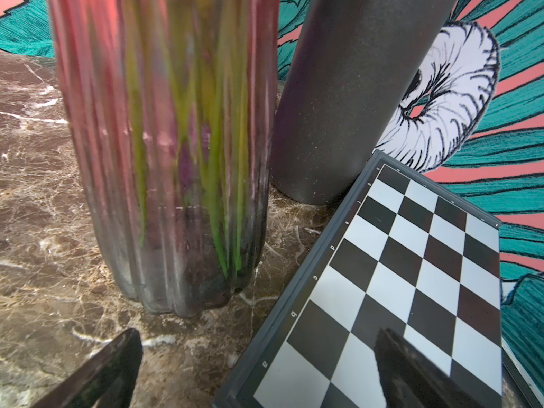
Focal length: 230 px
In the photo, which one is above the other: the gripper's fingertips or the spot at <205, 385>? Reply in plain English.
In the photo, the gripper's fingertips are above the spot at <205, 385>.
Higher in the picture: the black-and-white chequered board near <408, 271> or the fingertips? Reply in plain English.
In the picture, the black-and-white chequered board near <408, 271> appears higher than the fingertips.
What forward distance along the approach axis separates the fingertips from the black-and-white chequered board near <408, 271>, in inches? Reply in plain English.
Only counting the approach direction, the black-and-white chequered board near <408, 271> is forward of the fingertip plane by 2.6 inches.
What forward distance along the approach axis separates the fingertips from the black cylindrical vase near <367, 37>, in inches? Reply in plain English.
Only counting the approach direction, the black cylindrical vase near <367, 37> is forward of the fingertip plane by 4.0 inches.
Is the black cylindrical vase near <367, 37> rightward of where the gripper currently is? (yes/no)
Yes.
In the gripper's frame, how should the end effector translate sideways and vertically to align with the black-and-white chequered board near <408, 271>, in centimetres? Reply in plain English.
To center the black-and-white chequered board near <408, 271> on the tool axis, the gripper moves 10.8 centimetres to the right and 2.5 centimetres down.
